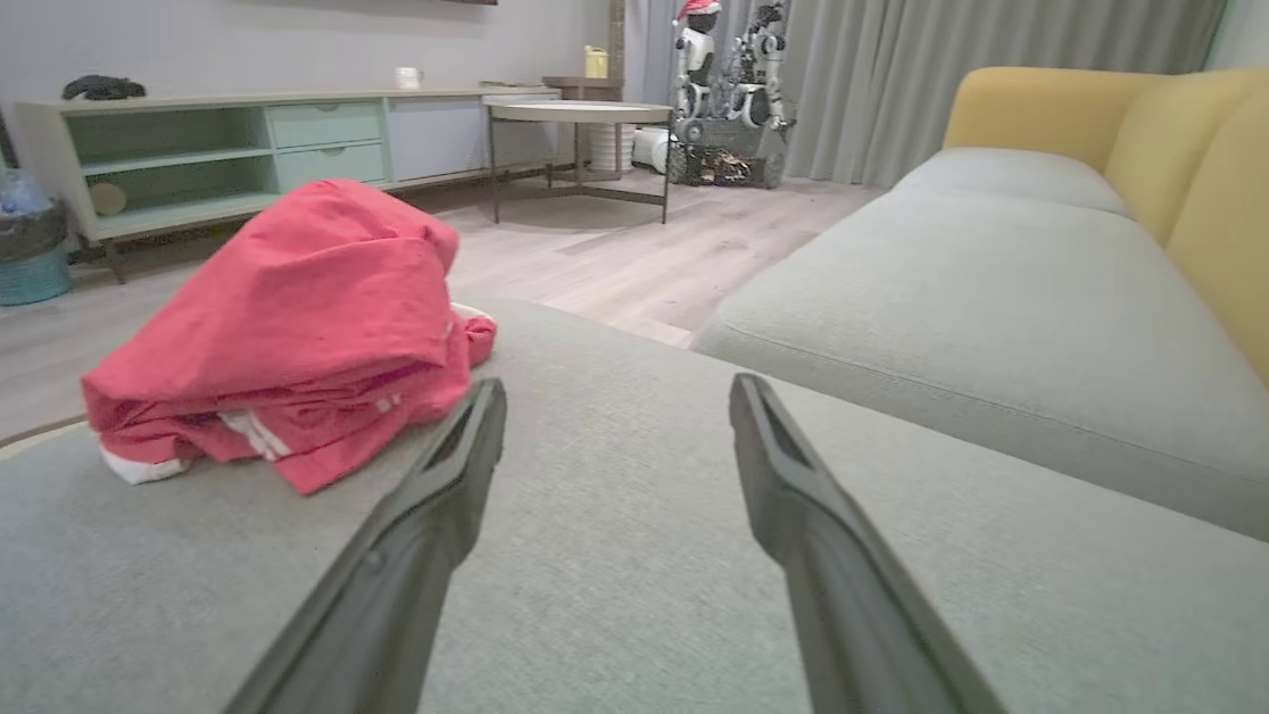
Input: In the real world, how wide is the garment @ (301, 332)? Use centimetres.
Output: about 15.2cm
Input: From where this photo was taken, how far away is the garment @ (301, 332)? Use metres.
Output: about 0.297m
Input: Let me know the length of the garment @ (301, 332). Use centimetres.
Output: about 24.6cm
